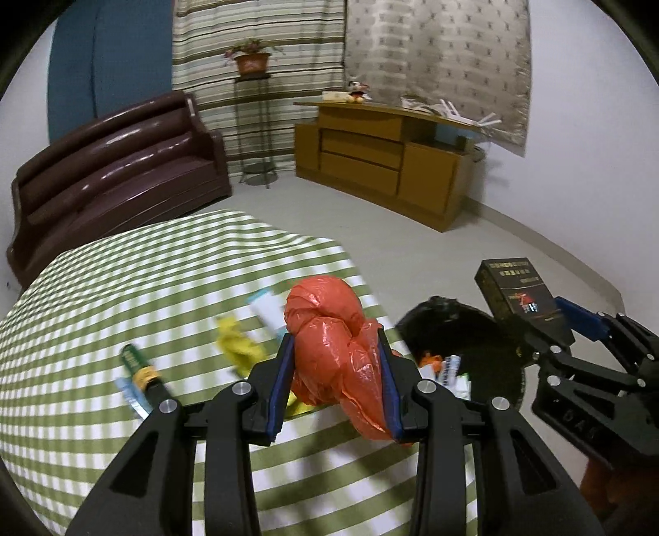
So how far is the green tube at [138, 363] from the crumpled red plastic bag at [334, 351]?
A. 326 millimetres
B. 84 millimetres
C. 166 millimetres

C.

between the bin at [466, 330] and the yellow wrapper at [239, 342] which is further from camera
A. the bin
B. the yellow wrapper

A.

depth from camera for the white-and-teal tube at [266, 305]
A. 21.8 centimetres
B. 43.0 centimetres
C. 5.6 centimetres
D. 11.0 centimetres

A.

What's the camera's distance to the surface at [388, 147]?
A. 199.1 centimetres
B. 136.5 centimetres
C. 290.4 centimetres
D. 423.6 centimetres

B.

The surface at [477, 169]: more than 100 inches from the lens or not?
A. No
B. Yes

A.

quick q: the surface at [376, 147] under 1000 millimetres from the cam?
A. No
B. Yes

A.

